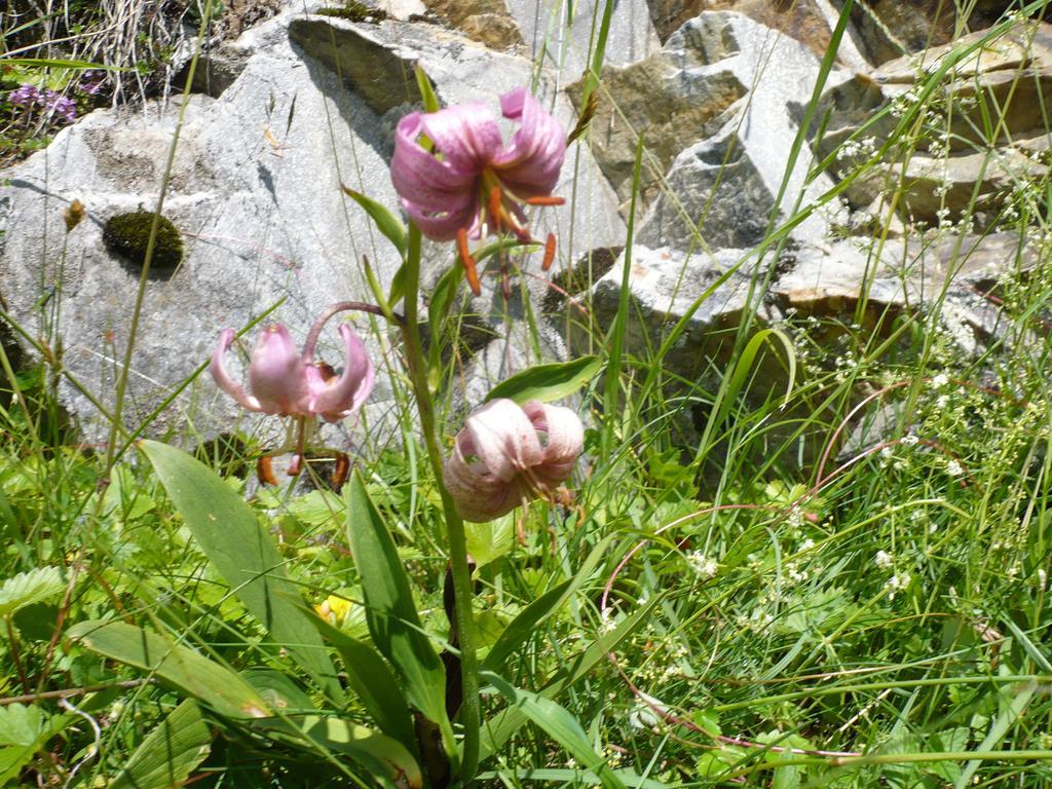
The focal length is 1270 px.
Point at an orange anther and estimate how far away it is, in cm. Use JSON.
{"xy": [468, 262], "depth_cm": 37.2}
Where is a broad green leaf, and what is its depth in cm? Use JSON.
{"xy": [393, 608], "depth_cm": 43.7}
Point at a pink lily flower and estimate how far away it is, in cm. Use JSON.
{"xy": [476, 170], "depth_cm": 38.5}
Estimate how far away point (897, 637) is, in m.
0.505
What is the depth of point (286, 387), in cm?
40.9
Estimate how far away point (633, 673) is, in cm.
48.9
